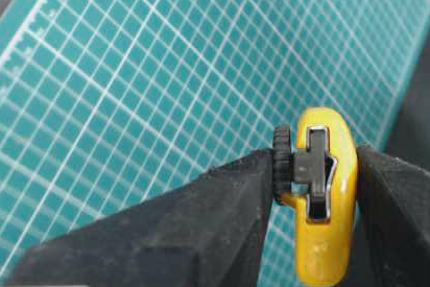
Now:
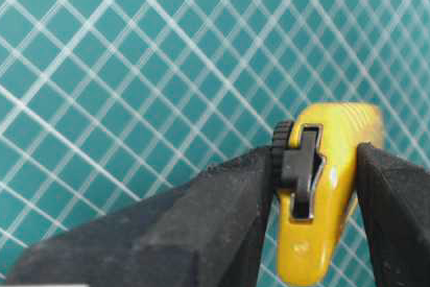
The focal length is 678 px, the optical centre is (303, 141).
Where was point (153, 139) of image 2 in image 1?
[173, 105]
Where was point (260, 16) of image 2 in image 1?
[225, 21]
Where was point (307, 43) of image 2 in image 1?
[254, 35]
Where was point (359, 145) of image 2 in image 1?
moved
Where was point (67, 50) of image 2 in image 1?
[123, 57]
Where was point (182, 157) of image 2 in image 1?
[189, 114]
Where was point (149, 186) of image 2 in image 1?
[173, 134]
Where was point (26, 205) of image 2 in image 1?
[110, 150]
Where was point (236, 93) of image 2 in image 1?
[216, 71]
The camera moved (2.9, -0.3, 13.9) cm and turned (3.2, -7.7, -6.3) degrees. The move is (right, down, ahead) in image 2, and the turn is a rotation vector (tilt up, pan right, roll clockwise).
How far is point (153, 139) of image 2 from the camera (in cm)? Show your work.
Same point in image 1: (173, 105)
Lens distortion: small
Corrected for the turn = (173, 105) rotated by (-3.2, 7.7, 6.3) degrees = (268, 134)
Parallax in x = 268 - 153 = 115 px
Pixels from centre = 268 - 303 = -35 px
Depth = (focal length * move right - pixels from centre * move ahead) / parallax = (678 * 2.9 - (-35) * 13.9) / 115 = (1966.2 - (-486.5)) / 115 = 2452.7 / 115 = 21.3 cm
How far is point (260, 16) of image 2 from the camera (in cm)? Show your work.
Same point in image 1: (225, 21)
Lens distortion: small
Corrected for the turn = (225, 21) rotated by (-3.2, 7.7, 6.3) degrees = (328, 57)
Parallax in x = 328 - 260 = 68 px
Pixels from centre = 328 - 303 = 25 px
Depth = (focal length * move right - pixels from centre * move ahead) / parallax = (678 * 2.9 - 25 * 13.9) / 68 = (1966.2 - 347.5) / 68 = 1618.7 / 68 = 23.8 cm
